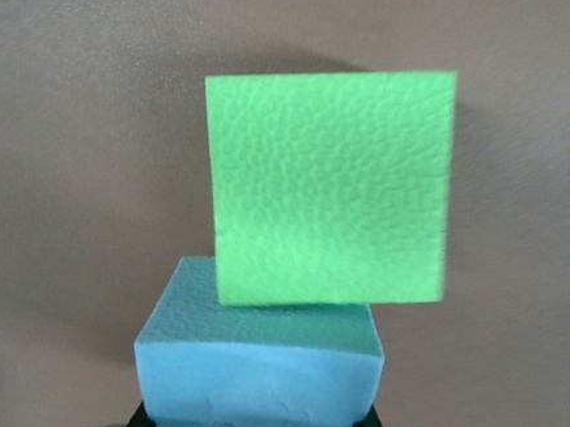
Grasp planning: width of the bright green textured cube? No need to be exact.

About 6cm.

Please report the distance between the lens and the bright green textured cube. No need to be exact.

The camera is 13cm from the bright green textured cube.

